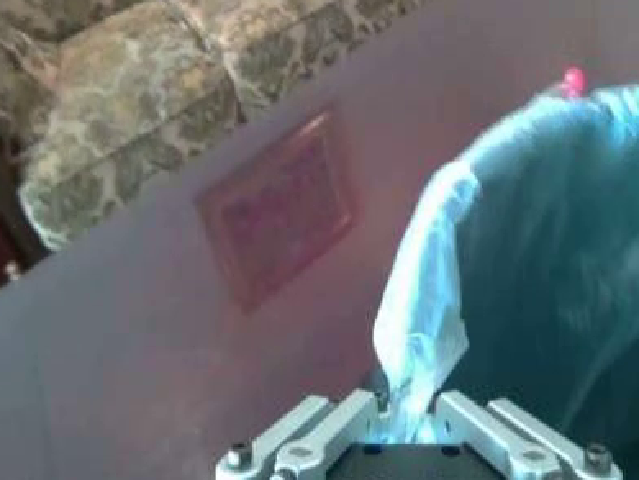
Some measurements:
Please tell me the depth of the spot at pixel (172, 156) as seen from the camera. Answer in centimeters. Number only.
139.4
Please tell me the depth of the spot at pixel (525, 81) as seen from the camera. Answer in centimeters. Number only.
94.9
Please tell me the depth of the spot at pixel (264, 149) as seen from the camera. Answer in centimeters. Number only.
103.2
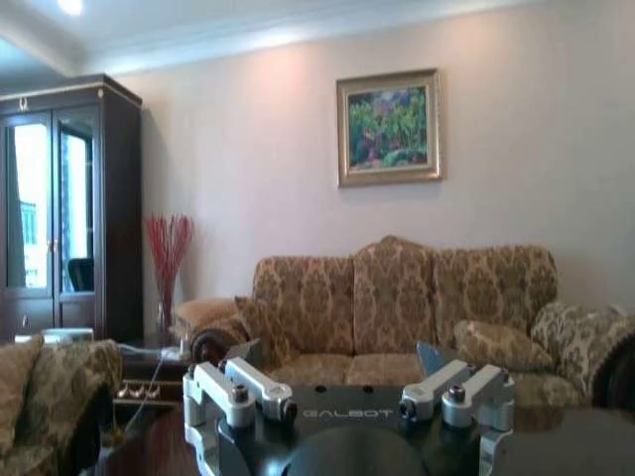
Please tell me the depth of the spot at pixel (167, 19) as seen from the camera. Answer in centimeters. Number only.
273.4
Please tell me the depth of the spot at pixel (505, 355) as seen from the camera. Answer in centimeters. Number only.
165.1
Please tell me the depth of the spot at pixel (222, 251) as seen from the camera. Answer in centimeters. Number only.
283.2
